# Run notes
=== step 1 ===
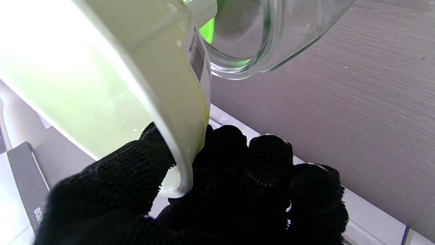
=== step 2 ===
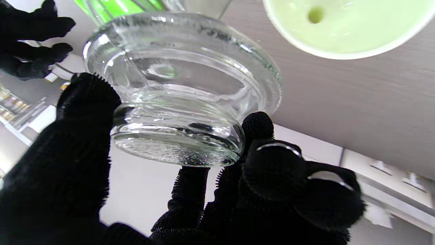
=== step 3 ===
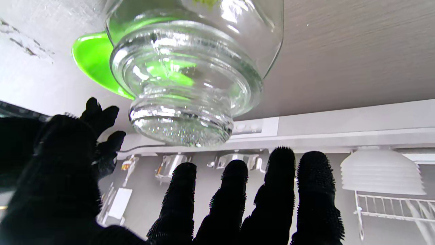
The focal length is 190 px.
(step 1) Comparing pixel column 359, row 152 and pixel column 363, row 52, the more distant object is pixel column 359, row 152.
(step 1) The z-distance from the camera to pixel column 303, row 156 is 411 mm.
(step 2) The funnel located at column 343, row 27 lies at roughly 179 mm from the camera.
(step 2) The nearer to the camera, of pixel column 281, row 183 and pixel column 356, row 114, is pixel column 281, row 183.
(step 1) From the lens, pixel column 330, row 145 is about 324 mm away.
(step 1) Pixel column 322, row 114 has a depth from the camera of 287 mm.
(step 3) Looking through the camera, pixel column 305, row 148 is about 407 mm away.
